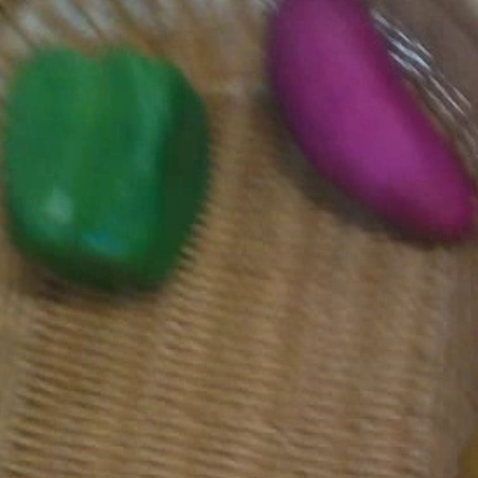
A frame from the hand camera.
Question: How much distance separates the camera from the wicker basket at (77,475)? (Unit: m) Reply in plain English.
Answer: Looking through the camera, the wicker basket at (77,475) is about 0.407 m away.

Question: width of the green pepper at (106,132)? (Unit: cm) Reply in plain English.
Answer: The breadth of the green pepper at (106,132) is about 7.8 cm.

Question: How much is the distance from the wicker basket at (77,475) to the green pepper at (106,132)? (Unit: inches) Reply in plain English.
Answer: The Euclidean distance from the wicker basket at (77,475) to the green pepper at (106,132) measures 5.2 in.

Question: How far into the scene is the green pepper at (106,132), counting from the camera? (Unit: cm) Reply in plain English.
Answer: Measured from the camera, the green pepper at (106,132) is 37.5 cm away.

